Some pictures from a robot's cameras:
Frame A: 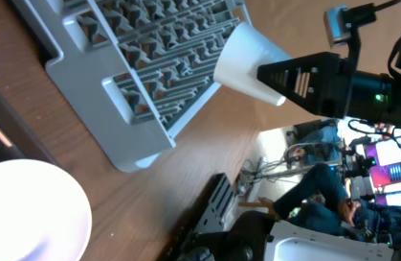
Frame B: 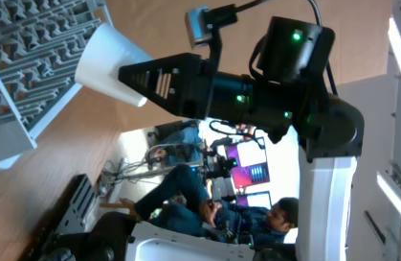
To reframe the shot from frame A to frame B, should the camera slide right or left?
Right
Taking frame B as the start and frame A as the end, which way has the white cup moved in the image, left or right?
Right
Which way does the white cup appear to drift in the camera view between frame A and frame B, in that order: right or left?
Left
